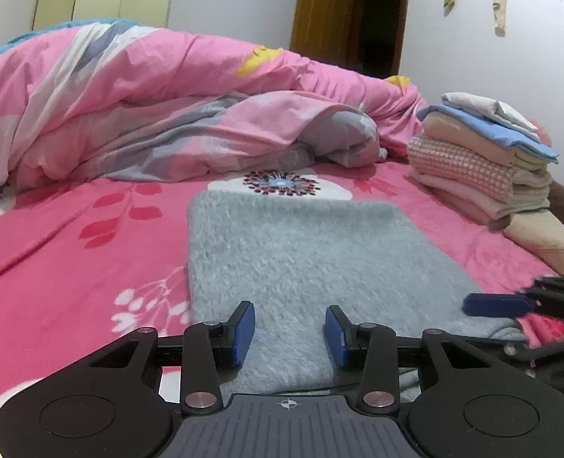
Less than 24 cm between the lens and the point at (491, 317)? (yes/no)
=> Yes
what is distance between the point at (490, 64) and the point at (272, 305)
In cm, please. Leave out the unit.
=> 178.1
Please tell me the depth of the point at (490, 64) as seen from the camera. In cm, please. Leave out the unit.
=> 114.8
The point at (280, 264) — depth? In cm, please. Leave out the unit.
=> 18.3
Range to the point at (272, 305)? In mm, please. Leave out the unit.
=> 152
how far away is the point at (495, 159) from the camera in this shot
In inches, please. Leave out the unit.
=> 16.4
